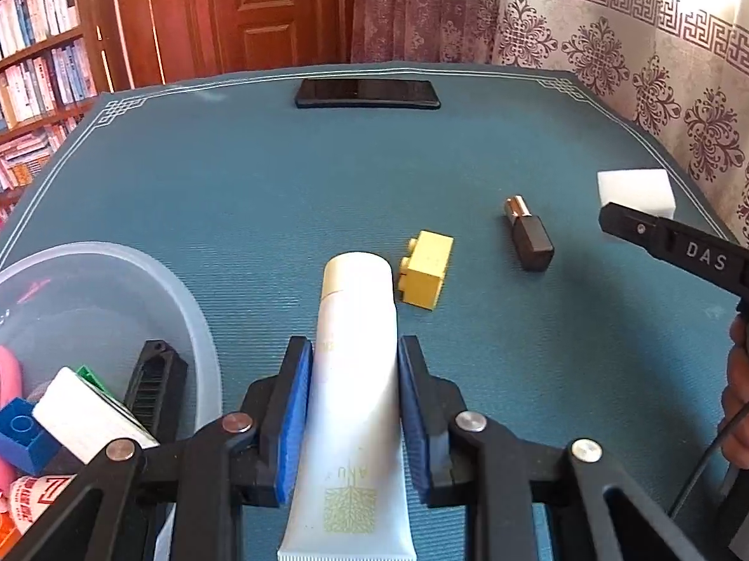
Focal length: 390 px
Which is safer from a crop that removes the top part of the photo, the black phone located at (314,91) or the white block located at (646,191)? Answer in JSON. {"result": "the white block"}
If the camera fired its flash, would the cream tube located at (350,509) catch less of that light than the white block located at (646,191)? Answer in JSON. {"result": "no"}
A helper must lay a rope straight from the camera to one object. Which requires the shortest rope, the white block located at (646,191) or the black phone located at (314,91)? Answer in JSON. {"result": "the white block"}
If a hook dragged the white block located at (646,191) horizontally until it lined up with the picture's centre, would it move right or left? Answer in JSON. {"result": "left"}
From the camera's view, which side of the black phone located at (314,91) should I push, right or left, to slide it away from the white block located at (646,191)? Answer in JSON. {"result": "right"}
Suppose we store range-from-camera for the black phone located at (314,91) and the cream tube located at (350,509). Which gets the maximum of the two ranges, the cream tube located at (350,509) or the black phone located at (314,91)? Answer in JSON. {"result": "the black phone"}
